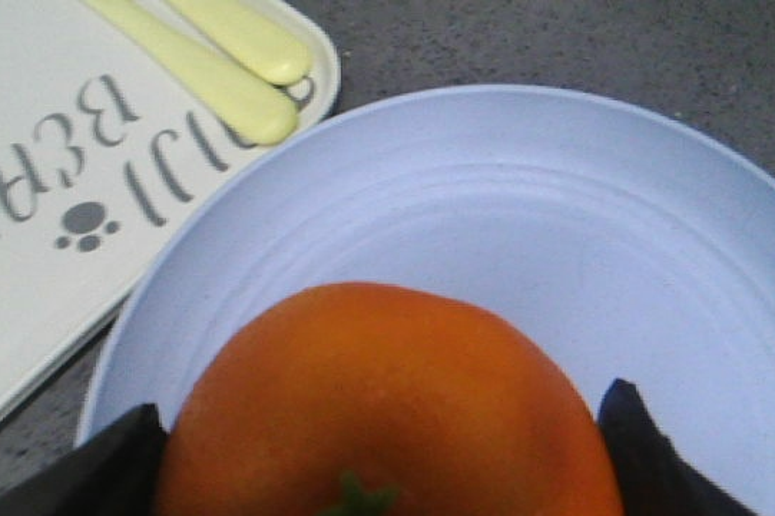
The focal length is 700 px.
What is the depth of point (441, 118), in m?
0.227
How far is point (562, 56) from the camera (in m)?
0.272
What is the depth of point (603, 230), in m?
0.232
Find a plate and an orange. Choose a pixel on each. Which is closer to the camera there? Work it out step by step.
Plate: at (652, 258), depth ≈ 22.7 cm
Orange: at (388, 508), depth ≈ 8.2 cm
Depths: 8.2 < 22.7
Closer: orange
